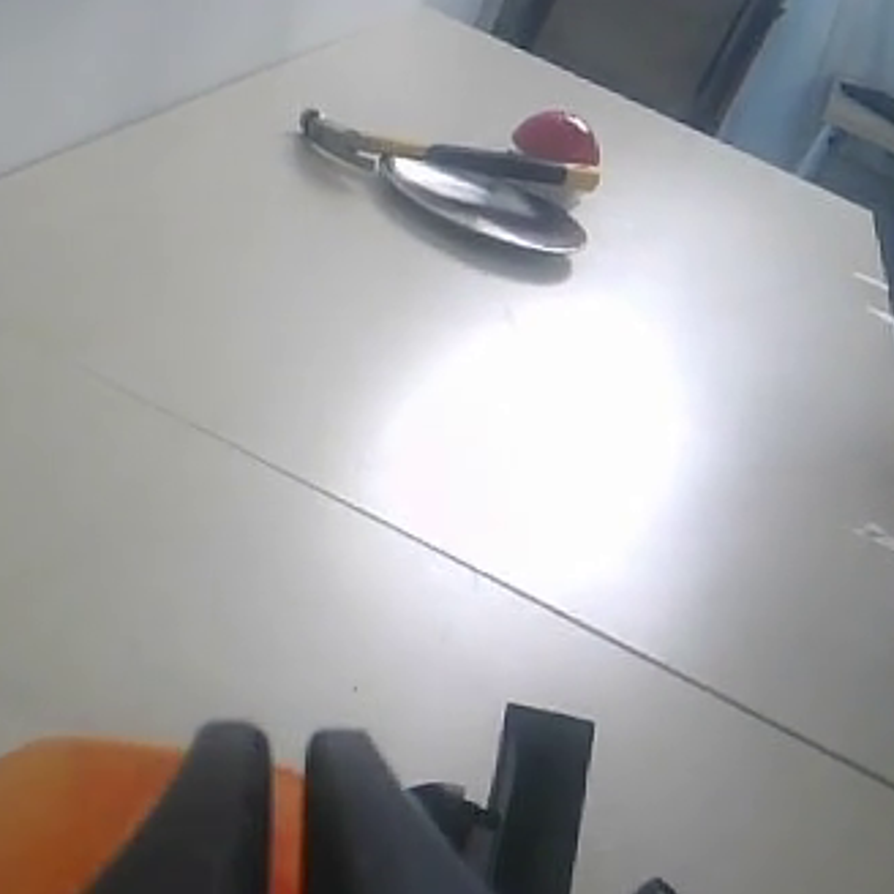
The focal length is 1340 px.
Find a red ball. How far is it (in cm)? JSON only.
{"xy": [557, 132], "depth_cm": 127.3}
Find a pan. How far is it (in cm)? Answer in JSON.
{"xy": [478, 197], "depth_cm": 116.6}
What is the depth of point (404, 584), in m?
0.67
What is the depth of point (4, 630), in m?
0.54
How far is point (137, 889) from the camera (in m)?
0.09
